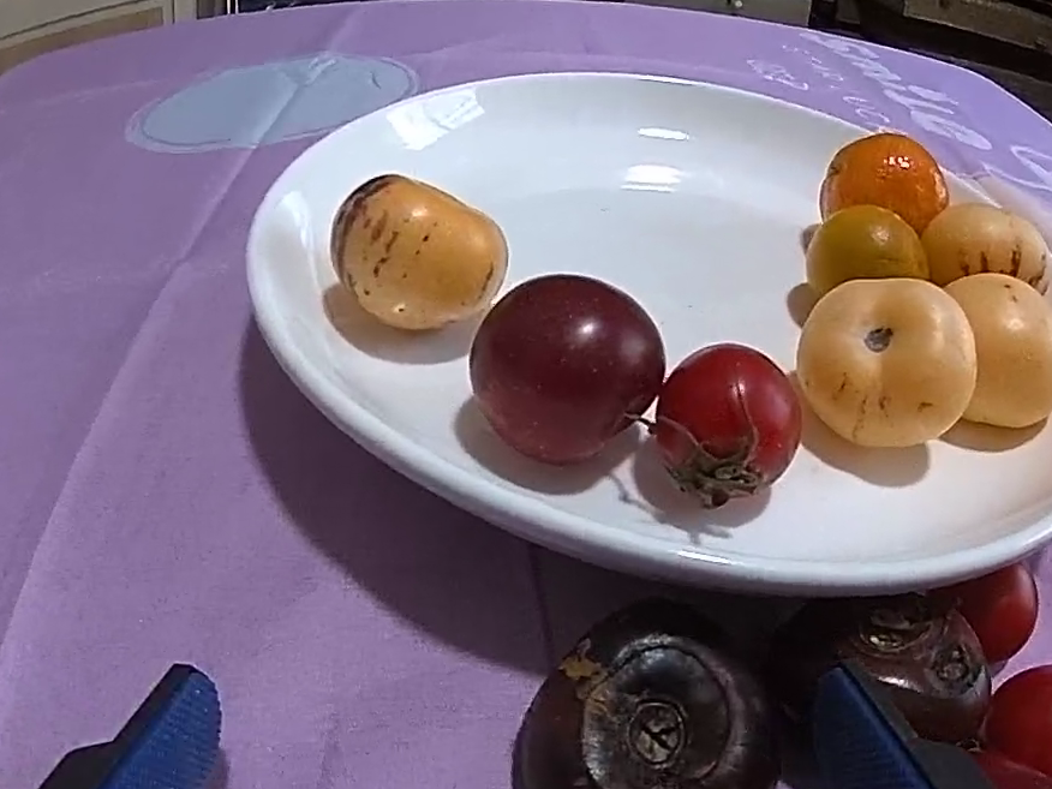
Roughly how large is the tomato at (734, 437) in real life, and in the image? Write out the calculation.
Real span ≈ 3.1 cm
Opposite edges: (699, 350), (757, 494)
Apparent span = √((757 - 699)² + (494 - 350)²) = 155 px
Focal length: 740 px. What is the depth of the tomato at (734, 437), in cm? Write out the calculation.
Depth = focal length × real span / apparent span = 740 × 3.1 / 155 = 14.8 cm
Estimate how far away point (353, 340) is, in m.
0.185
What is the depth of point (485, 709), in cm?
13.7
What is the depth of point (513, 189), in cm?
25.7
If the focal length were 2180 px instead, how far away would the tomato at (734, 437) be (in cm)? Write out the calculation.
Depth = focal length × real span / apparent span = 2180 × 3.1 / 155 = 43.6 cm
